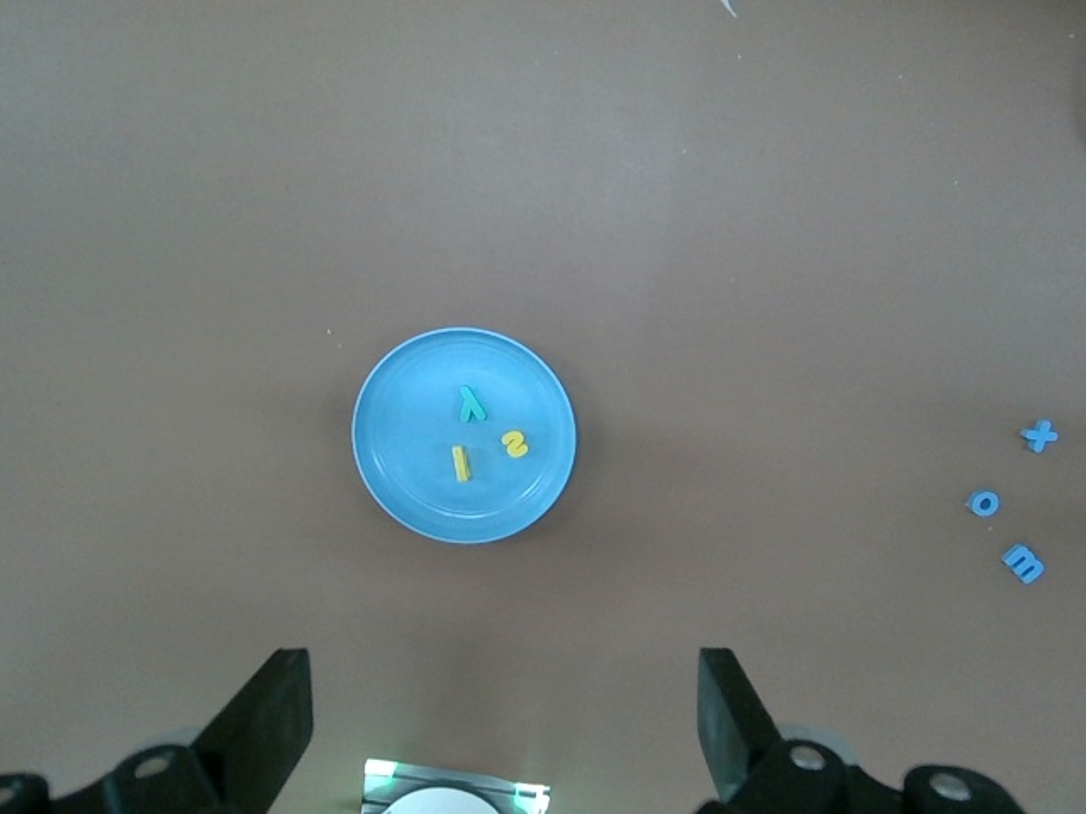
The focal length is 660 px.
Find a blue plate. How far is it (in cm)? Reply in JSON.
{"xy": [416, 411], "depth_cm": 59.8}
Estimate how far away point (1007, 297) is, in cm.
58.1
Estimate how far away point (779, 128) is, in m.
0.55
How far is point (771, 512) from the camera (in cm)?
62.3
